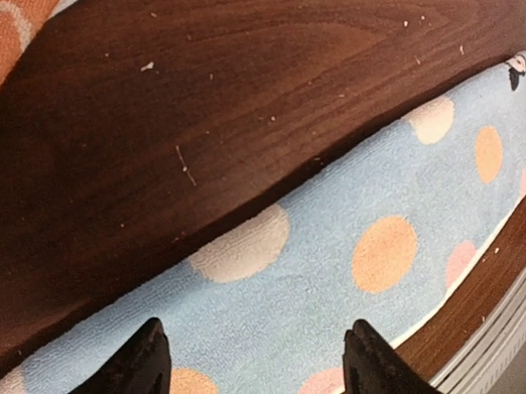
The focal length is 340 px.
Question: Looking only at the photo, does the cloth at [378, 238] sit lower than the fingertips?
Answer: no

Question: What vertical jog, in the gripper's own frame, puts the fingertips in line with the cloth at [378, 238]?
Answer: 0.8 in down

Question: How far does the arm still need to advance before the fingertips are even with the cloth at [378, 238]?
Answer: 3.0 in

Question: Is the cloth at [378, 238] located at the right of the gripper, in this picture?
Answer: yes

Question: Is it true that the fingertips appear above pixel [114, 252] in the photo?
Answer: no

